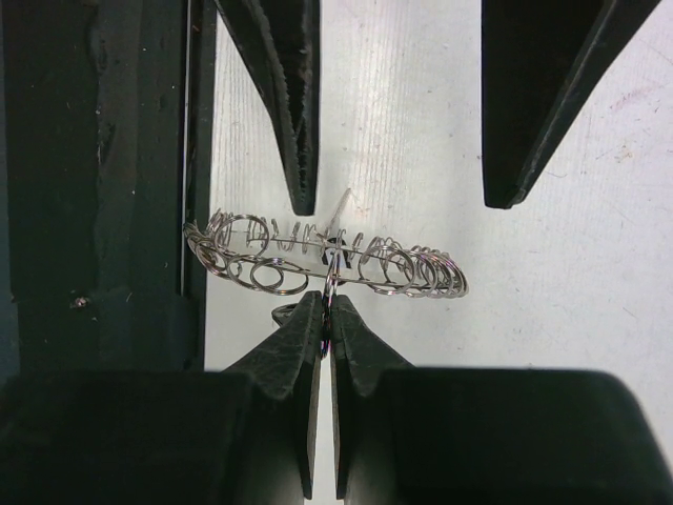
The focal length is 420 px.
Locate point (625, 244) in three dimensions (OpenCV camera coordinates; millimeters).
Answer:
(258, -6, 363)

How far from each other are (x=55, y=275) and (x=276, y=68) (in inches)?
13.11

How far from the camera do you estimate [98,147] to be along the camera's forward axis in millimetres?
325

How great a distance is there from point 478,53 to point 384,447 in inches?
14.24

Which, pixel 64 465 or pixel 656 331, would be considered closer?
pixel 64 465

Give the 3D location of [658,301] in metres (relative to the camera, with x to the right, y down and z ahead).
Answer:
(0.295, 0.046, 0.372)

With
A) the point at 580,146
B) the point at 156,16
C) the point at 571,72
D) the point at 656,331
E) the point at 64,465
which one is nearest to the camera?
the point at 64,465

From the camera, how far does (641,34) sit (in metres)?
0.342

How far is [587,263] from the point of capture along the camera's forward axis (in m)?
0.363

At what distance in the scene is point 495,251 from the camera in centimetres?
35.7

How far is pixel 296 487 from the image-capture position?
7.4 centimetres

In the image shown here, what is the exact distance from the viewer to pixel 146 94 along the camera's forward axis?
1.059ft

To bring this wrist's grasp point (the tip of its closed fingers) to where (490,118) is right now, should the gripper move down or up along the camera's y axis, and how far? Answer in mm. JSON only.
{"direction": "up", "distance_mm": 58}

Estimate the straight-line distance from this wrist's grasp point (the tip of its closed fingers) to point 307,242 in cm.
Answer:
19.7

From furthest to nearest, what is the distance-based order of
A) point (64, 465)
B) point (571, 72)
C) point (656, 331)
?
point (656, 331)
point (571, 72)
point (64, 465)

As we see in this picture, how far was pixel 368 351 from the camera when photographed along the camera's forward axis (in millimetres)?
91

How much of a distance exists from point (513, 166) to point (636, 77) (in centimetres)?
33.5

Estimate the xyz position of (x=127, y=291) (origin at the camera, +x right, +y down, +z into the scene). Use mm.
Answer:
(-171, 34, 340)

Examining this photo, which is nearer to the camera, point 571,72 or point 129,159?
point 571,72

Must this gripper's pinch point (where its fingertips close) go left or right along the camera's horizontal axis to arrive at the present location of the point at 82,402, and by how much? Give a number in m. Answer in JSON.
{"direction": "left", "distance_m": 0.017}

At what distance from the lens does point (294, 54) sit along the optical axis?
0.273 feet

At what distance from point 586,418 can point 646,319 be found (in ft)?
1.430

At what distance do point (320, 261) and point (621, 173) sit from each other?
0.894 feet

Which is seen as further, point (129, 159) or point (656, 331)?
point (656, 331)

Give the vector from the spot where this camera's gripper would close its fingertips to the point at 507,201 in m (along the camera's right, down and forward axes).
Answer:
(0.053, -0.033, -0.030)

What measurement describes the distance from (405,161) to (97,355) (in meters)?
0.304

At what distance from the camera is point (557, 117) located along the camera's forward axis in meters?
0.099
